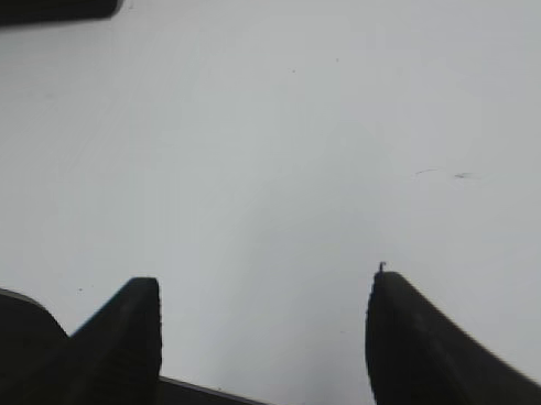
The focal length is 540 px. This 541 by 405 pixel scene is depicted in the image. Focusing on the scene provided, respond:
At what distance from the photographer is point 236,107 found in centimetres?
38.6

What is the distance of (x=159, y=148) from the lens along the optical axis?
36.5cm

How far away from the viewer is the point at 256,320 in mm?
316

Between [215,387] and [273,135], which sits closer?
[215,387]

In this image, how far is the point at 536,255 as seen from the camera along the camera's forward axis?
35.1cm

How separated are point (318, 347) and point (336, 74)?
0.206 meters

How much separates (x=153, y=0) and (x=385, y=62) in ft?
0.613

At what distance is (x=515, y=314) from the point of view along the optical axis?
1.084ft

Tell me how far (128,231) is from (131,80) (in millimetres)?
119

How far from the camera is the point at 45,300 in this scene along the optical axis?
311 mm

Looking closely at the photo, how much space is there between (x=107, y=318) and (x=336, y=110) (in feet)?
1.043

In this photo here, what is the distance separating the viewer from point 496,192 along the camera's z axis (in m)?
0.371

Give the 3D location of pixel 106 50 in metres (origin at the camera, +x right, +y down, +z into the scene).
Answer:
(-0.121, -0.112, 0.401)

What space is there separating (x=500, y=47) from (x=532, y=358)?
24.6cm

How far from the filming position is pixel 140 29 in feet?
1.354

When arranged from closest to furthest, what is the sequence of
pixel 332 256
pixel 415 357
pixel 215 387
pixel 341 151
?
1. pixel 415 357
2. pixel 215 387
3. pixel 332 256
4. pixel 341 151

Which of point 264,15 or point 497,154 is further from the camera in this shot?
point 264,15

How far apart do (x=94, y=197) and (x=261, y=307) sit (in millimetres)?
128

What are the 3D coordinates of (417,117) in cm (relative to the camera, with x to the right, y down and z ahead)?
(10.7, -6.2, 39.6)

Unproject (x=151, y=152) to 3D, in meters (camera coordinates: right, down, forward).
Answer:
(-0.080, -0.034, 0.363)

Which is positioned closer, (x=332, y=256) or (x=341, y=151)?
(x=332, y=256)

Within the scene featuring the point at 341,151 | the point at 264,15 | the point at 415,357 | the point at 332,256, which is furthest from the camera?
the point at 264,15

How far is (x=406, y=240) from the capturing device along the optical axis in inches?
13.71
